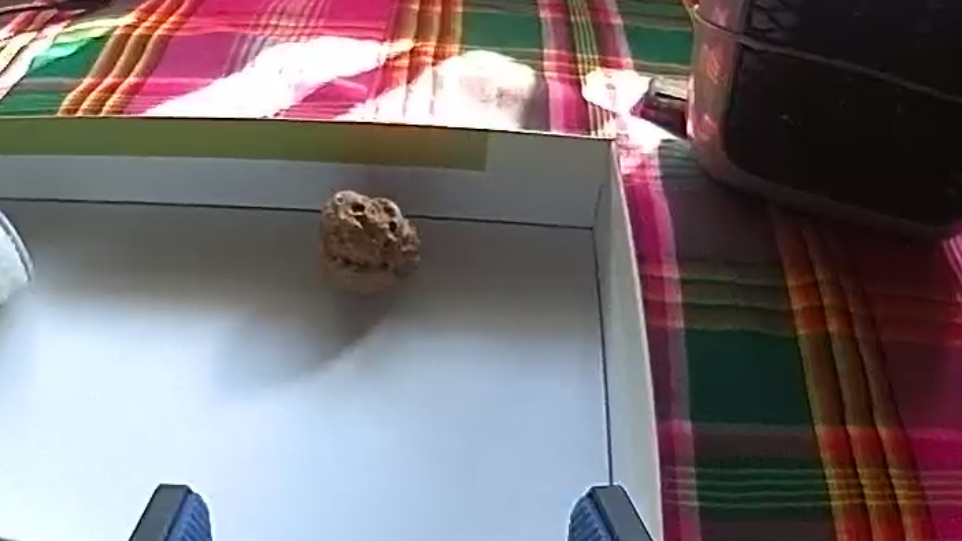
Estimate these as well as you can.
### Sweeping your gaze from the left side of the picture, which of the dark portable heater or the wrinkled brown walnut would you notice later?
the dark portable heater

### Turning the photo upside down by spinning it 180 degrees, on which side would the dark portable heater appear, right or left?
left

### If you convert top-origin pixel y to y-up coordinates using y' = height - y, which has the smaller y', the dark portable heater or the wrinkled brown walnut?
the wrinkled brown walnut

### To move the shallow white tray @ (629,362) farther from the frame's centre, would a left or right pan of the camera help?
left

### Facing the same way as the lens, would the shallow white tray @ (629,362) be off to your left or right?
right

